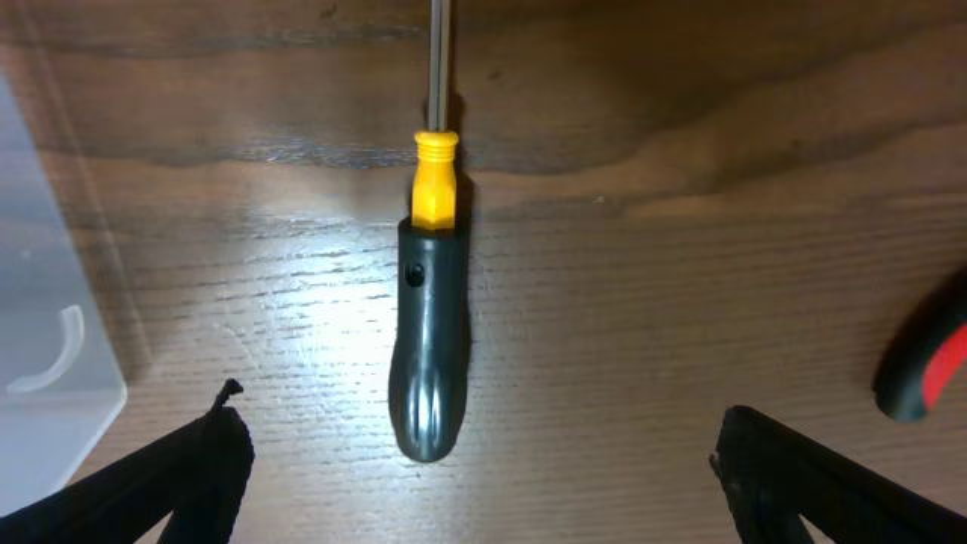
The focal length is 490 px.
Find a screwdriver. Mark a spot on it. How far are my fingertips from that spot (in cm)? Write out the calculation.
Where the fingertips would meet: at (477, 449), depth ≈ 9.5 cm
Screwdriver: at (431, 354), depth ≈ 13.3 cm
Forward = object depth - fingertip depth = 13.3 - 9.5 = 3.8 cm
Right of the fingertips ≈ -1.3 cm
Down from the fingertips ≈ -1.2 cm
Distance = √(forward² + right² + down²) = √(3.8² + (-1.3)² + (-1.2)²) = 4.2 cm
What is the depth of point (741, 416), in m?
0.09
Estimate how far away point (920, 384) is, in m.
0.15
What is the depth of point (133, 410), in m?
0.16
